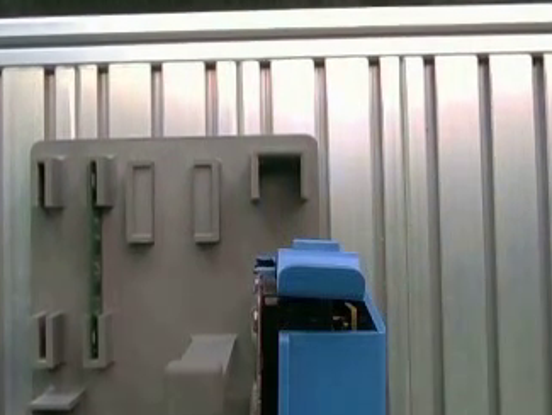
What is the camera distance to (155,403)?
1.557ft

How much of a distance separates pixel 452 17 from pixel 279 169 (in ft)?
0.55

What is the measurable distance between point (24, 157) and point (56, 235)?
0.06 metres

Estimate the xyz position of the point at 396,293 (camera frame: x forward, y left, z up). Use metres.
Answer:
(0.487, -0.087, -0.062)

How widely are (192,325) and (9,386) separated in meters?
0.14

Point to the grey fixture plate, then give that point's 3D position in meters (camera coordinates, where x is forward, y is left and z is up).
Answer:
(170, 283), at (0.474, 0.075, -0.053)

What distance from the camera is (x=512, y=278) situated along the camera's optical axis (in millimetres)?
488

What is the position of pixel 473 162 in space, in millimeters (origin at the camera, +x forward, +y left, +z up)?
(490, -143, 33)

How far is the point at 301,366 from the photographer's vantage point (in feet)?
0.39

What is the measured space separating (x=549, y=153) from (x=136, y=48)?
310 mm

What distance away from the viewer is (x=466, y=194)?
0.49 metres

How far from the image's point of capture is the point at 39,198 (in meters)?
0.46

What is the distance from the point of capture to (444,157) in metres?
0.49

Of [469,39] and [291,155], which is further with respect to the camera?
[469,39]

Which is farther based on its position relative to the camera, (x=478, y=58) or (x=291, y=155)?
(x=478, y=58)

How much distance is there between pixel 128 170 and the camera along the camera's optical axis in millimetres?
468

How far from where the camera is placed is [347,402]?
11.8 centimetres
